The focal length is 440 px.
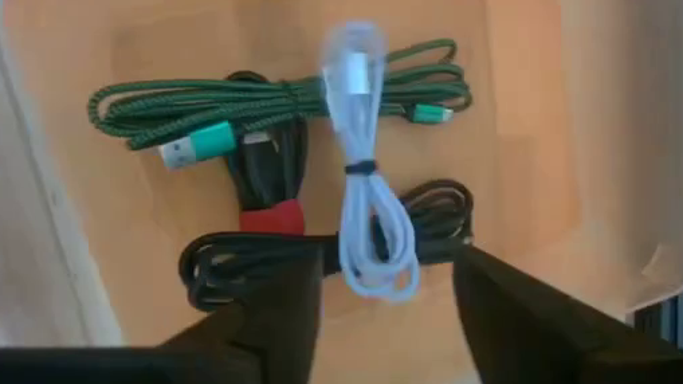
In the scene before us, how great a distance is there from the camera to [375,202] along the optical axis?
0.18 m

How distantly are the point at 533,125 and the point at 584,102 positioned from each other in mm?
30

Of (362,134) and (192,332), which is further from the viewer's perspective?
(362,134)

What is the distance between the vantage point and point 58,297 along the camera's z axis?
20.8cm

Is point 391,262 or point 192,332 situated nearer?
point 192,332

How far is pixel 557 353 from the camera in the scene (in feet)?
0.21

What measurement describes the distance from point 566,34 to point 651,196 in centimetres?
9.9

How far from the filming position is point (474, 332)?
0.306 feet

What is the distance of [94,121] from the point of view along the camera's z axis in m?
0.16

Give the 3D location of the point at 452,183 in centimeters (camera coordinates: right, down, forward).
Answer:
(5.8, -0.5, 22.9)

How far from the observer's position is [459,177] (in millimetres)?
245

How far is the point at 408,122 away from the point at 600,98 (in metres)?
0.10

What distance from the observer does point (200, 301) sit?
16.9 centimetres

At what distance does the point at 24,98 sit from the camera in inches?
7.48

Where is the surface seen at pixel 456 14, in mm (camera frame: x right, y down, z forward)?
(61, -94, 228)

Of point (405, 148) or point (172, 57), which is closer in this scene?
point (172, 57)

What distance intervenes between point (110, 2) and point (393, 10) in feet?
0.43

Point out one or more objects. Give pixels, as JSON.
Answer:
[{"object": "green cable", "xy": [265, 101]}, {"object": "pale cable", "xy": [366, 196]}, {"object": "red band", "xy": [269, 215]}]
